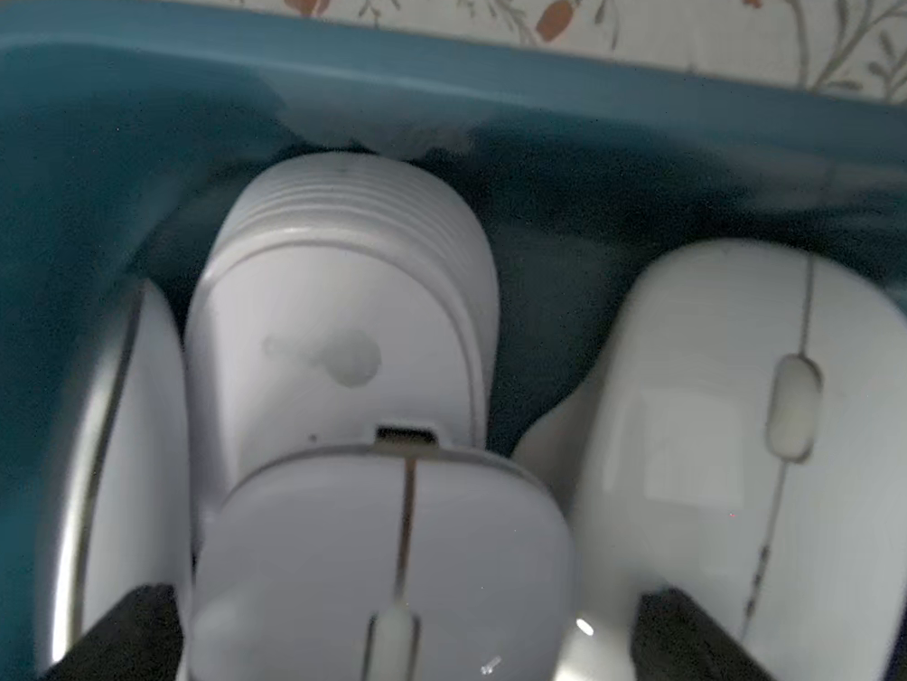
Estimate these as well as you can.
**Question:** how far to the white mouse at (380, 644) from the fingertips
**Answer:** Around 15 mm.

